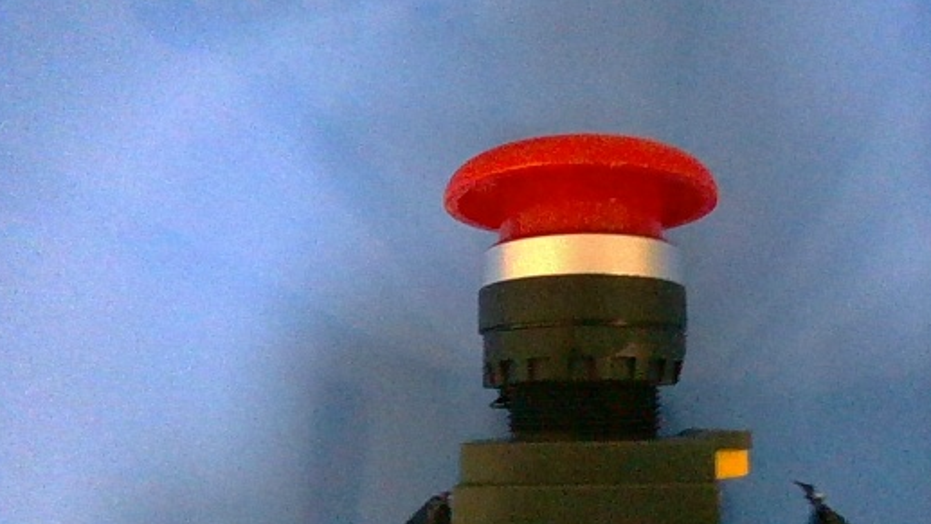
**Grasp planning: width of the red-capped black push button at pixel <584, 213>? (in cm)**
1.2 cm.

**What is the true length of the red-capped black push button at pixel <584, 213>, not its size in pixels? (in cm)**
3.3 cm.

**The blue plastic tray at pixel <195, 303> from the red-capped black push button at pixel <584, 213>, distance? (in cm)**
7.6 cm.

